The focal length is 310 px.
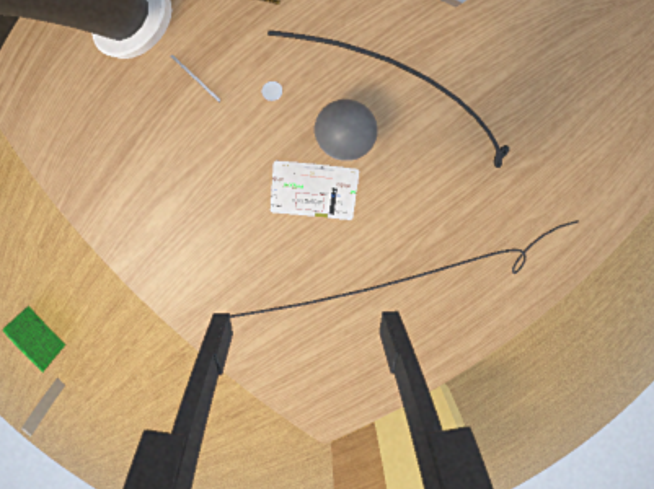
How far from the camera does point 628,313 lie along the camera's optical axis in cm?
164.2

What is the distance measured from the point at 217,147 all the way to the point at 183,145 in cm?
3.7

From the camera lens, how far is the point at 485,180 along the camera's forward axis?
1.054 feet

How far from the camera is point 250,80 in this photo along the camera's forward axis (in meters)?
0.27

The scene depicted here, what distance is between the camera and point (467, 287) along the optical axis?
14.58 inches

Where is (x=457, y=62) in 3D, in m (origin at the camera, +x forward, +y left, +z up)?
(0.273, -0.138, 0.192)

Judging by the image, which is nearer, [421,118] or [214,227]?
[421,118]

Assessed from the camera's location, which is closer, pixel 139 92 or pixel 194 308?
pixel 139 92

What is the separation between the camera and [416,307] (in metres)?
0.38

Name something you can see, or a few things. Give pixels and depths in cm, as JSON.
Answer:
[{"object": "card", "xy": [313, 189], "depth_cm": 31.5}, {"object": "ball", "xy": [346, 129], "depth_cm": 24.3}, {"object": "coin", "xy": [271, 90], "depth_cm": 27.5}]

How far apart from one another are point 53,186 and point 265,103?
0.946 ft

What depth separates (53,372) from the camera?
4.954 feet

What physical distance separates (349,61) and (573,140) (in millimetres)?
299

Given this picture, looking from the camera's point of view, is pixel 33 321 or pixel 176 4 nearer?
pixel 176 4

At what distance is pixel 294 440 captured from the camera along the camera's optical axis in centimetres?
178.8

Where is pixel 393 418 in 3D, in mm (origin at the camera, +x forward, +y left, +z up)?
(1427, -362, -890)

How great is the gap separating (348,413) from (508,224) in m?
0.36

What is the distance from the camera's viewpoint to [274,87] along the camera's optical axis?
274 mm
